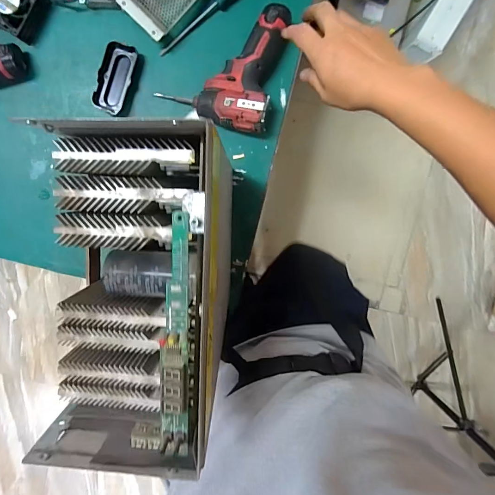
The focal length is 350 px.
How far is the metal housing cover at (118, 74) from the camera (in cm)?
58.4
